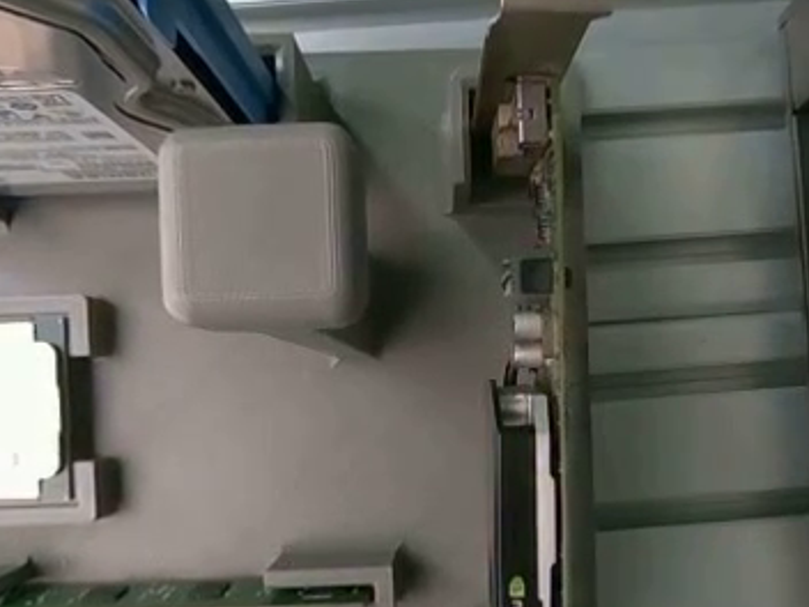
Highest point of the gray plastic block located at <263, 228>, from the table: 14.3 centimeters
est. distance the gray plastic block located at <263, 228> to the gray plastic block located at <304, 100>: 12.5 centimeters
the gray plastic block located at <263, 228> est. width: 2.9 centimeters
